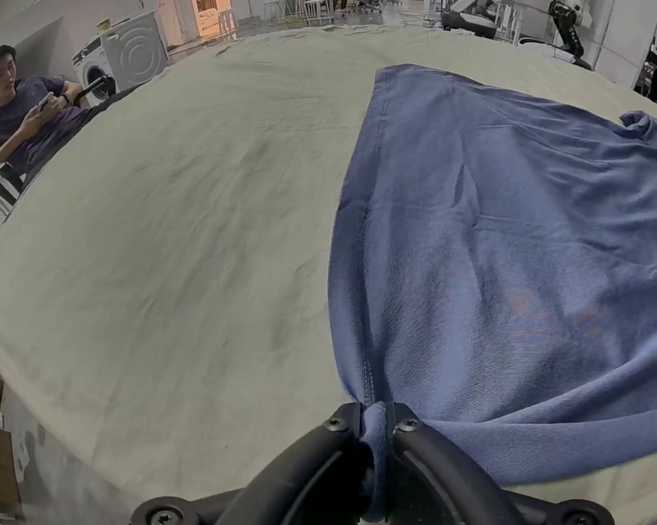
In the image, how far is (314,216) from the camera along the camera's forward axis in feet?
0.614

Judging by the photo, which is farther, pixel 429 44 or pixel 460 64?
pixel 429 44

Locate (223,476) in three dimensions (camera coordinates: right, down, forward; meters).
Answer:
(-0.054, 0.098, 0.103)

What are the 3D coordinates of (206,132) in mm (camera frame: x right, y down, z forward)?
(-147, -152, 296)

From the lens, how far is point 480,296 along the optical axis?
0.437ft

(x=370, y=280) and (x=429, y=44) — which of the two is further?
(x=429, y=44)

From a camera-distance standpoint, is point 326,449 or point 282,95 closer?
point 326,449

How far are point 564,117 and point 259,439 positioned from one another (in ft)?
1.617

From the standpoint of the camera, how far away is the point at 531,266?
142mm

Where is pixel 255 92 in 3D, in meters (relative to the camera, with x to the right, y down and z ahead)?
(-0.112, -0.241, 0.355)

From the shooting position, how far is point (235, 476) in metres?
0.103

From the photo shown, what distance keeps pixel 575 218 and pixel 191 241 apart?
28.6 centimetres

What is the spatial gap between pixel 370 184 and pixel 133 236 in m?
0.198

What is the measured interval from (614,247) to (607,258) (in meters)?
0.021

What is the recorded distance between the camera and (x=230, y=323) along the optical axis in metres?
0.150

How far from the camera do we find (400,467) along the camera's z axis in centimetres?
6.7

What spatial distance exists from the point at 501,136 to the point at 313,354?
265 mm

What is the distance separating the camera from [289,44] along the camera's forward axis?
0.567m

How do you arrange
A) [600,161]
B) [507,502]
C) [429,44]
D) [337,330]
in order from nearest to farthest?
[507,502] → [337,330] → [600,161] → [429,44]

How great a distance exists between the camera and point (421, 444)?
0.068 metres

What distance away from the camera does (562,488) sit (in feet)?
0.243

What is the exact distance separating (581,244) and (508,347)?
10.9 cm

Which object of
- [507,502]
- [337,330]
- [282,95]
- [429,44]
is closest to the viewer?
[507,502]
